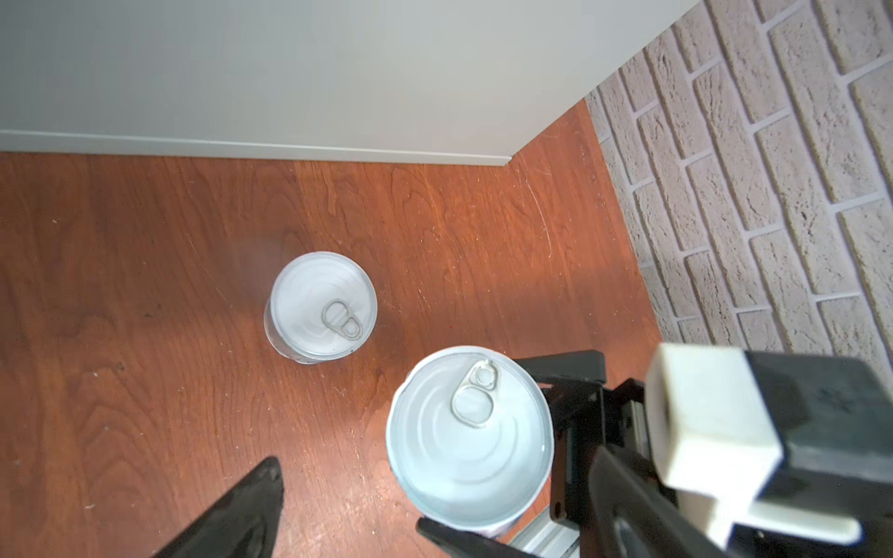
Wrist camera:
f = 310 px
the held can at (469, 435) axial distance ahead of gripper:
3.9 centimetres
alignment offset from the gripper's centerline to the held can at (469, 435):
right by 1.5 centimetres / down by 3.1 centimetres
